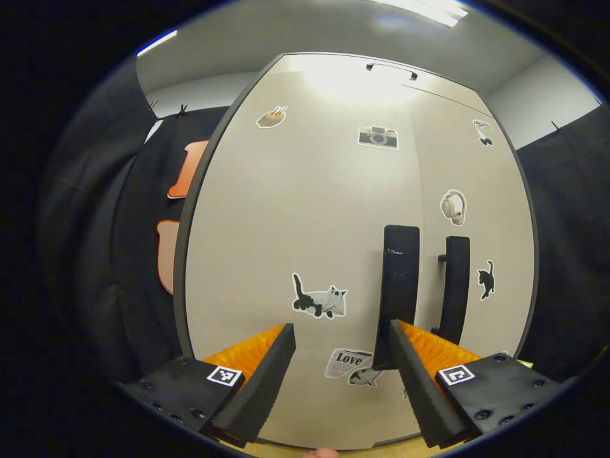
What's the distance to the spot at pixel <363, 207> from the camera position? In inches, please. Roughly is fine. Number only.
8
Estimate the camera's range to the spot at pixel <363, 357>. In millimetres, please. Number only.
167
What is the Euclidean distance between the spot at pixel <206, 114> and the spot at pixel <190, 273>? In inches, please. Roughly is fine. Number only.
46
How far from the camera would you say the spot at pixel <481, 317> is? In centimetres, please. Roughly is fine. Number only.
16
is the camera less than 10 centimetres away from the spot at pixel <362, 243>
Nope.
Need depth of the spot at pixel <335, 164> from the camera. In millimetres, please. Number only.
227
